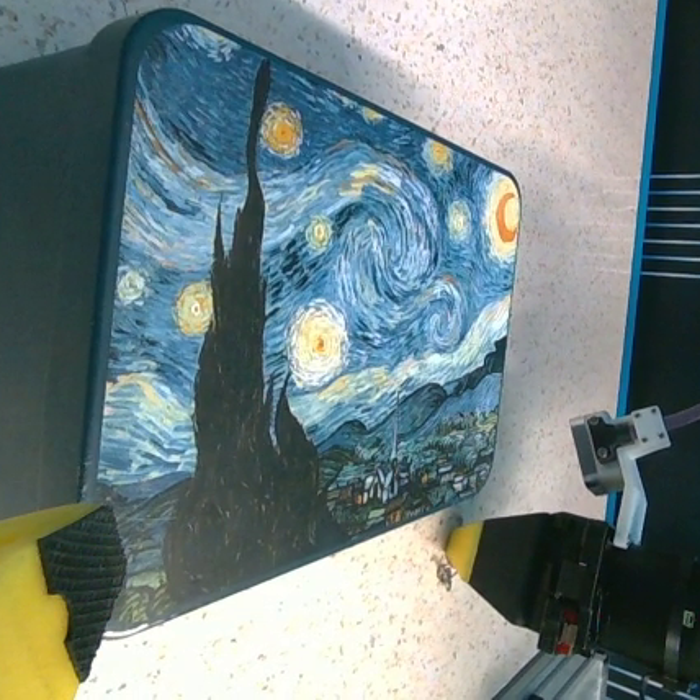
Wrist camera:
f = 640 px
Q: lateral offset of the painted box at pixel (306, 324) from the end effector's fingertips.
3.2 centimetres left

What is the depth value of the painted box?
roughly 16.4 centimetres

